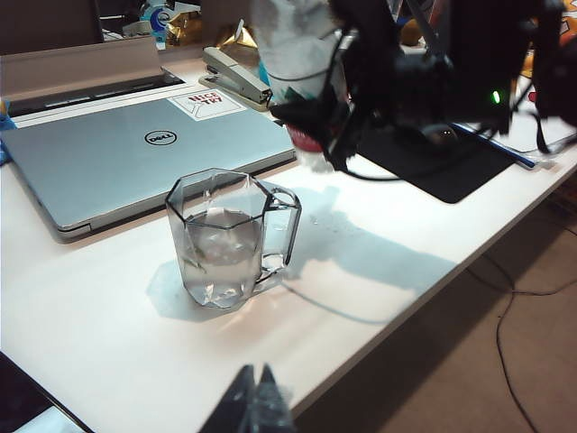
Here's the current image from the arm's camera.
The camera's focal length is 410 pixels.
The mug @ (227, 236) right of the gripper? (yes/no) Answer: no
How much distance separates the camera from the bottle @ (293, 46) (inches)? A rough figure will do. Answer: 13
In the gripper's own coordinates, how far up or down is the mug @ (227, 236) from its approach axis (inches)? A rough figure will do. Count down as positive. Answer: 3
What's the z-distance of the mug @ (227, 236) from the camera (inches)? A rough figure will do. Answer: 12
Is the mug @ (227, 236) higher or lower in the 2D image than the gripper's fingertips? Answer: higher
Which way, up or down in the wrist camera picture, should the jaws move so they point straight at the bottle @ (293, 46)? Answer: up
